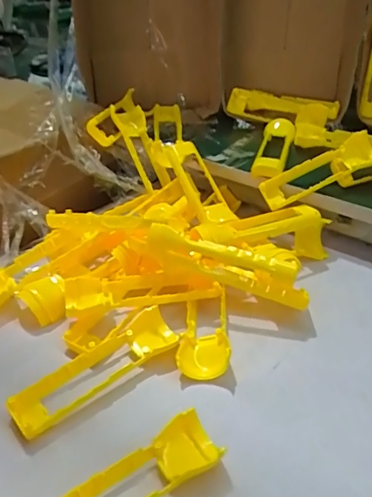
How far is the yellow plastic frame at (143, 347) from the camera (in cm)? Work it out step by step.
Edge pixels: (13, 422), (165, 323)
True size ≈ 17.0 cm
Size in pixels = √((165 - 13)² + (422 - 323)²) = 181 px
Focal length ≈ 460 px
Depth = focal length × true size / size in pixels = 460 × 17.0 / 181 = 43.2 cm
